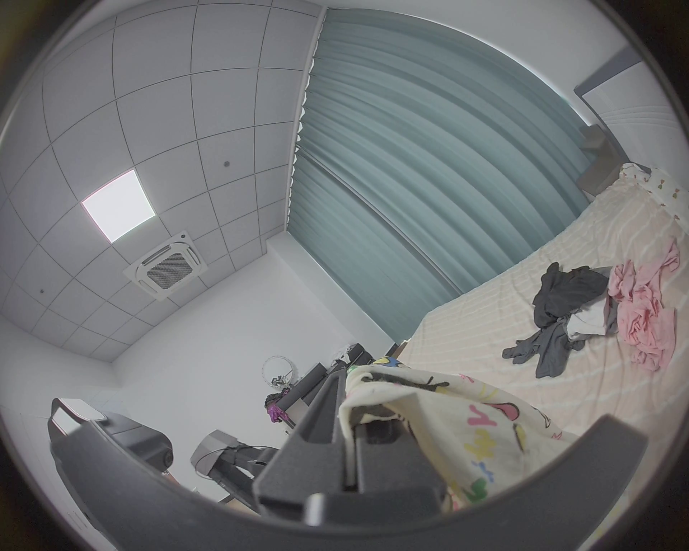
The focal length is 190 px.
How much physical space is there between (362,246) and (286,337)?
1915 mm

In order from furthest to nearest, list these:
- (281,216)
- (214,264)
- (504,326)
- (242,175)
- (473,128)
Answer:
(281,216) → (214,264) → (242,175) → (473,128) → (504,326)

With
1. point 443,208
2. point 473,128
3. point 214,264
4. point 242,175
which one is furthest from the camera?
point 214,264

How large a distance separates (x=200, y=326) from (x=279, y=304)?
144.6 cm

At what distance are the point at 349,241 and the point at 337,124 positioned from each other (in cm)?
139.9

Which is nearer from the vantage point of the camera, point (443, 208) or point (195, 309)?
point (443, 208)

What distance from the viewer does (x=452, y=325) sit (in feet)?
3.78

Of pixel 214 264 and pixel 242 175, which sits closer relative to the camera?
pixel 242 175

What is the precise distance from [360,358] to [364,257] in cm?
156.7

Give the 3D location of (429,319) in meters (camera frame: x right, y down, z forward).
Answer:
(0.779, 0.408, 1.589)

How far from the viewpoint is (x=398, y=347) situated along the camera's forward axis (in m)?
2.95

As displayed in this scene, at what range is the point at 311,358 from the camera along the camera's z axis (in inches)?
111.86

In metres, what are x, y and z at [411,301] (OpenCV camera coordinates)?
(0.844, 0.333, 2.235)

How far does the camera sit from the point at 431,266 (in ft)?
5.77

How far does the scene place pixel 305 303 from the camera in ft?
10.59

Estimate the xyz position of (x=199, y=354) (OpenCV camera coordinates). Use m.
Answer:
(-2.322, 1.271, 2.366)

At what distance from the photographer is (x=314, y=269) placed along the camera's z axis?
10.675ft

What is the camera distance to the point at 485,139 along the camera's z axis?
2.866 ft

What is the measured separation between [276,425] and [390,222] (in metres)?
3.18

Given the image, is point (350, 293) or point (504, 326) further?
point (350, 293)

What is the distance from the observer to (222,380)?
2.31 metres

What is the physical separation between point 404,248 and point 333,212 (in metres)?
1.03

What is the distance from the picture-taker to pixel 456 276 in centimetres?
161.5
